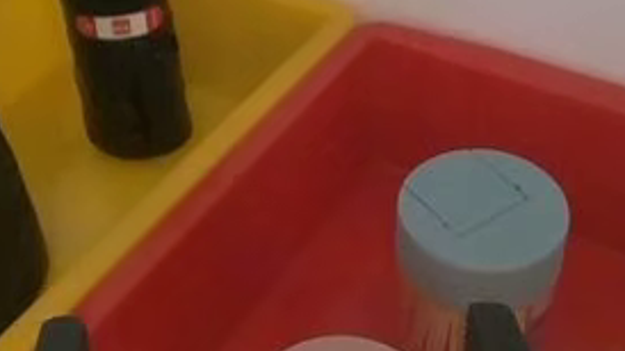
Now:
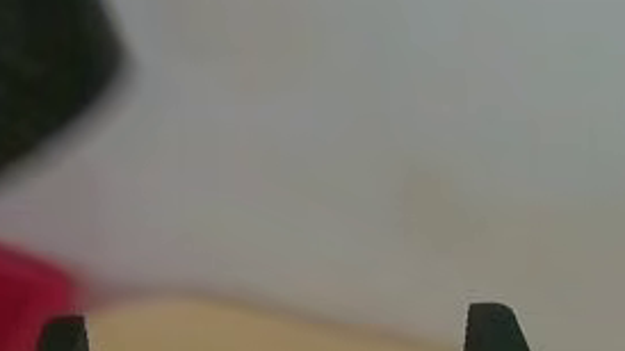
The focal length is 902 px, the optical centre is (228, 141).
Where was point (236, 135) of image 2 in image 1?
out of view
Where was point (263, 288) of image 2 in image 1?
out of view
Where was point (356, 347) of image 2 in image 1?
out of view
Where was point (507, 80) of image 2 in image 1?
out of view
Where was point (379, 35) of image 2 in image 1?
out of view
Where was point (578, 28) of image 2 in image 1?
out of view
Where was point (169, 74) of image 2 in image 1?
out of view
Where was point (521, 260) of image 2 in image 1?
out of view
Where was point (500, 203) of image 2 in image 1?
out of view
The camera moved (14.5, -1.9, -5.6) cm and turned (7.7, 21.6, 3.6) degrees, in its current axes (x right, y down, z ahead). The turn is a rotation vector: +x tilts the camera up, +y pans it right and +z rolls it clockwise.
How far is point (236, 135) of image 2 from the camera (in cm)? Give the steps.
Same point in image 1: out of view, so can't triangulate
Depth ≈ 33.9 cm
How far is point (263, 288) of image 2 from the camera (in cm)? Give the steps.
Same point in image 1: out of view, so can't triangulate
Depth ≈ 37.6 cm
